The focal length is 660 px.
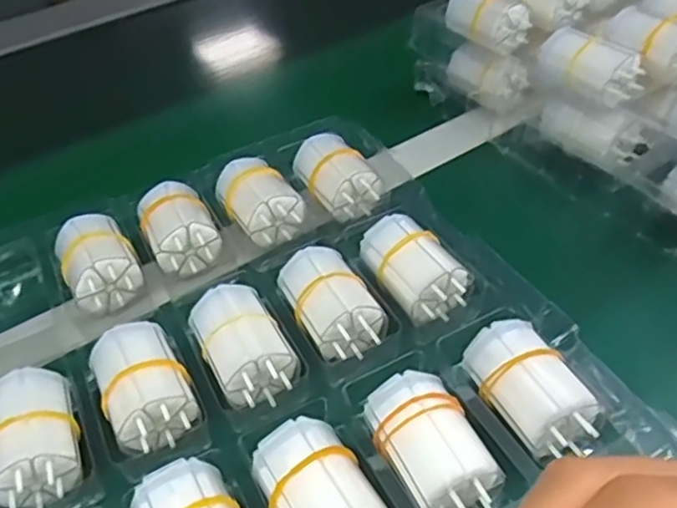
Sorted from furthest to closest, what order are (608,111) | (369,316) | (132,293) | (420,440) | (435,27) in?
1. (435,27)
2. (608,111)
3. (132,293)
4. (369,316)
5. (420,440)

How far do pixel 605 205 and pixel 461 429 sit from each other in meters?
0.21

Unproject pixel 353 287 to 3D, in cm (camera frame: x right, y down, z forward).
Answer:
(0.8, 1.8, 34.5)

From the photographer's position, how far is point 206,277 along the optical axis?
39.7cm

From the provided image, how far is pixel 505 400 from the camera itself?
11.65 inches

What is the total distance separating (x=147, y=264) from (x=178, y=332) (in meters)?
0.06

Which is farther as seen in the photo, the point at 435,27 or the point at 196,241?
the point at 435,27

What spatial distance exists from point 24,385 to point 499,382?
22.1cm

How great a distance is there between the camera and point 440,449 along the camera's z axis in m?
0.27

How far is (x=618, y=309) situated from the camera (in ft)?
1.34

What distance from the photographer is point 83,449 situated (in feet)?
0.99

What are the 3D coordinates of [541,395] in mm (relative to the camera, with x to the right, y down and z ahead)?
(87, 61, 284)

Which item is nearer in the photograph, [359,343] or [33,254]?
[359,343]

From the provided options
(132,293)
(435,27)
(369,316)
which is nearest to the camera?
(369,316)

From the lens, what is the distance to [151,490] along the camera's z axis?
26.6 cm

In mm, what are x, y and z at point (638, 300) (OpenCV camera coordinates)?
(181, 28, 401)

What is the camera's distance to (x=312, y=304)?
1.119 ft

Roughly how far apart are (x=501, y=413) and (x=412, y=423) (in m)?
0.05

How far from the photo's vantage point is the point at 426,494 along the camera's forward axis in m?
0.27

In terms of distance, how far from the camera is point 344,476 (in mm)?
268

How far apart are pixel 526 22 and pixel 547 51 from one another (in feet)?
0.18

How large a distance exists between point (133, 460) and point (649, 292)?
0.30 meters

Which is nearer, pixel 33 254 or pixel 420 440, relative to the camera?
pixel 420 440
